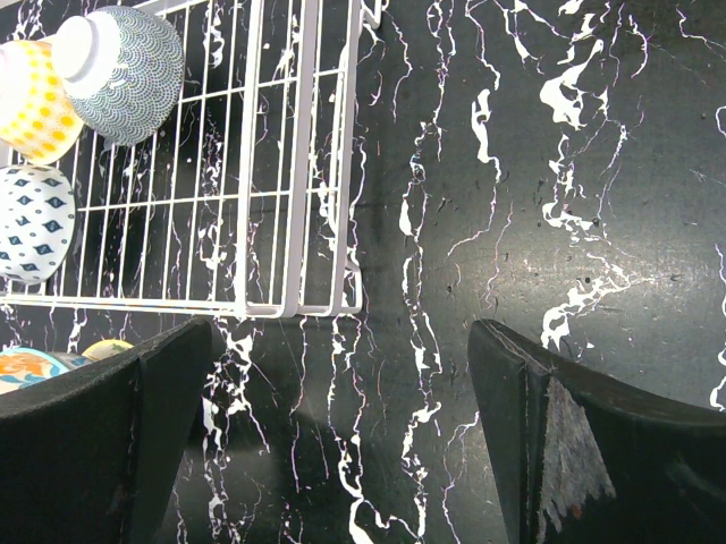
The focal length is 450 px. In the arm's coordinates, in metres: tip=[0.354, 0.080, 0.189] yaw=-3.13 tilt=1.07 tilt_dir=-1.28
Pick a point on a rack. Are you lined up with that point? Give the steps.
Rack: pixel (170, 204)
Going straight down, the gripper lands at: (458, 329)
Gap right in the picture ≈ -0.268 m
Gap up in the picture ≈ 0.118 m
Picture right, in the arm's axes = (cos(yaw), sin(yaw)) = (cos(-3.13), sin(-3.13)) = (-1.000, -0.012)
Picture up, in the arm's axes = (-sin(yaw), cos(yaw)) = (0.012, -1.000)
Move = gap right × picture right + gap up × picture up = -0.268 × (-1.000, -0.012) + 0.118 × (0.012, -1.000) = (0.269, -0.115) m
Goal = tip + move = (0.354, 0.080) + (0.269, -0.115) = (0.623, -0.035) m
Distance to move = √(0.269² + (-0.115)²) = 0.293 m
Lined up (within 0.02 m)? 0.293 ≥ 0.02, so no
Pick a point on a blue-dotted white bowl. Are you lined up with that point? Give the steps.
Blue-dotted white bowl: pixel (36, 193)
Going straight down, the gripper lands at: (458, 329)
Gap right in the picture ≈ -0.349 m
Gap up in the picture ≈ 0.119 m
Picture right, in the arm's axes = (cos(yaw), sin(yaw)) = (cos(-3.13), sin(-3.13)) = (-1.000, -0.012)
Picture up, in the arm's axes = (-sin(yaw), cos(yaw)) = (0.012, -1.000)
Move = gap right × picture right + gap up × picture up = -0.349 × (-1.000, -0.012) + 0.119 × (0.012, -1.000) = (0.350, -0.115) m
Goal = tip + move = (0.354, 0.080) + (0.350, -0.115) = (0.704, -0.035) m
Distance to move = √(0.350² + (-0.115)²) = 0.368 m
Lined up (within 0.02 m)? 0.368 ≥ 0.02, so no
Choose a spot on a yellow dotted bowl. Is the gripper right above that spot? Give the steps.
Yellow dotted bowl: pixel (41, 125)
Going straight down, the gripper lands at: (458, 329)
Gap right in the picture ≈ -0.351 m
Gap up in the picture ≈ 0.182 m
Picture right, in the arm's axes = (cos(yaw), sin(yaw)) = (cos(-3.13), sin(-3.13)) = (-1.000, -0.012)
Picture up, in the arm's axes = (-sin(yaw), cos(yaw)) = (0.012, -1.000)
Move = gap right × picture right + gap up × picture up = -0.351 × (-1.000, -0.012) + 0.182 × (0.012, -1.000) = (0.353, -0.178) m
Goal = tip + move = (0.354, 0.080) + (0.353, -0.178) = (0.707, -0.098) m
Distance to move = √(0.353² + (-0.178)²) = 0.395 m
Lined up (within 0.02 m)? 0.395 ≥ 0.02, so no
